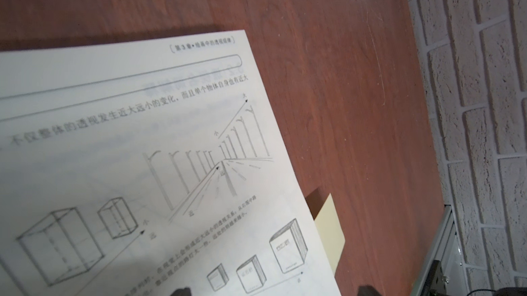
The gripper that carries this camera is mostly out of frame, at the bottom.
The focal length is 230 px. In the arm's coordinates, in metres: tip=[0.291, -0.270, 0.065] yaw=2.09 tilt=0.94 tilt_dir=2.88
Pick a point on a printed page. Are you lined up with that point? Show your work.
Printed page: pixel (131, 194)
Spot straight below the gripper: (220, 266)
Error right in the image ≈ -0.046 m
Error up in the image ≈ 0.038 m
Image right, in the arm's axes = (cos(yaw), sin(yaw)) = (cos(2.09), sin(2.09)) = (-0.496, 0.868)
Image up, in the arm's axes = (-sin(yaw), cos(yaw)) = (-0.868, -0.496)
Move = error right × image right + error up × image up = -0.046 × (-0.496, 0.868) + 0.038 × (-0.868, -0.496) = (-0.010, -0.059) m
Target = tip + move = (0.291, -0.270) + (-0.010, -0.059) = (0.281, -0.329) m
Distance to move = √((-0.010)² + (-0.059)²) = 0.060 m
Lined up (within 0.02 m)? 0.060 ≥ 0.02, so no
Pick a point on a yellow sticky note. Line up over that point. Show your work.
Yellow sticky note: pixel (327, 222)
Spot straight below the gripper: (220, 266)
Error right in the image ≈ 0.104 m
Error up in the image ≈ 0.015 m
Image right, in the arm's axes = (cos(yaw), sin(yaw)) = (cos(2.09), sin(2.09)) = (-0.496, 0.868)
Image up, in the arm's axes = (-sin(yaw), cos(yaw)) = (-0.868, -0.496)
Move = error right × image right + error up × image up = 0.104 × (-0.496, 0.868) + 0.015 × (-0.868, -0.496) = (-0.065, 0.083) m
Target = tip + move = (0.291, -0.270) + (-0.065, 0.083) = (0.226, -0.187) m
Distance to move = √((-0.065)² + 0.083²) = 0.105 m
Lined up before the move (within 0.02 m)? 0.105 ≥ 0.02, so no
